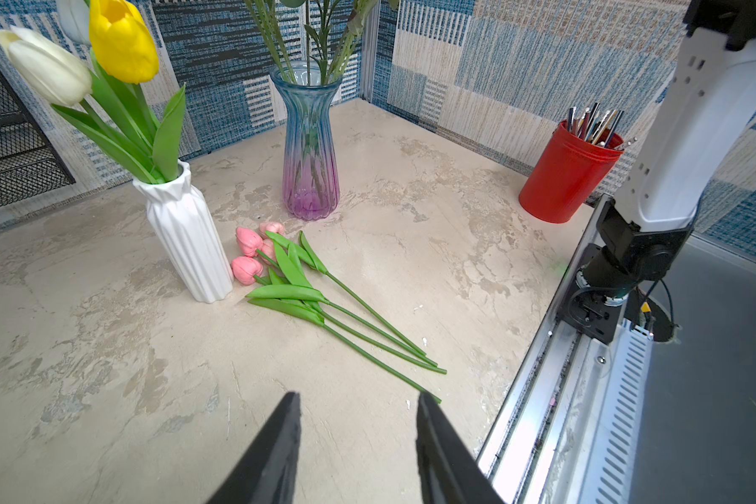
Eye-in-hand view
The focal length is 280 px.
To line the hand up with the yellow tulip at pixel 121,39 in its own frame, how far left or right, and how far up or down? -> 0.138 meters to the left, 0.114 meters up
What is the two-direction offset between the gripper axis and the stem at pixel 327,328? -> 0.044 meters to the left, 0.175 meters down
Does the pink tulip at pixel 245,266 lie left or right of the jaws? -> left
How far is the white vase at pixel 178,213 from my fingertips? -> approximately 0.284 meters
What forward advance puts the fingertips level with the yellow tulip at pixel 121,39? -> approximately 0.134 meters
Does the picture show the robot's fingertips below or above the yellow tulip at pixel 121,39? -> below
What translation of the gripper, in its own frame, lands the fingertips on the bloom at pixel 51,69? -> 0.189 meters to the left, 0.100 meters up, 0.137 meters forward
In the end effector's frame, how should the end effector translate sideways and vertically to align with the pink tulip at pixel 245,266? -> 0.163 meters to the left, 0.119 meters down
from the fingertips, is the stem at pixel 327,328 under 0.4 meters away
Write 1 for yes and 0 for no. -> 1
